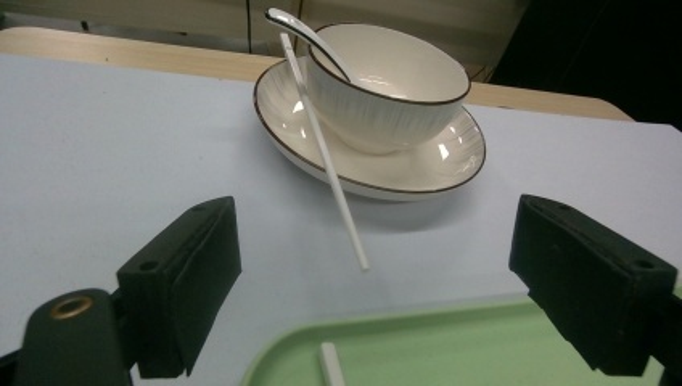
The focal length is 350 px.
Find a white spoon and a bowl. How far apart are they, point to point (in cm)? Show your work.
White spoon: at (277, 16), depth ≈ 21.5 cm
Bowl: at (386, 114), depth ≈ 20.9 cm
Difference across the image ≈ 9.1 cm
Depth difference = 21.5 - 20.9 = 0.6 cm
Straight-line distance = √(difference across the image² + depth difference²) = √(9.1² + 0.6²) = 9.1 cm
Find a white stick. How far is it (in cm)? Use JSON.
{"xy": [332, 372], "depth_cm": 15.4}
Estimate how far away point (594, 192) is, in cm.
32.1
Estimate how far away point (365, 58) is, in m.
0.282
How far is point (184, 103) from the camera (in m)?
0.272
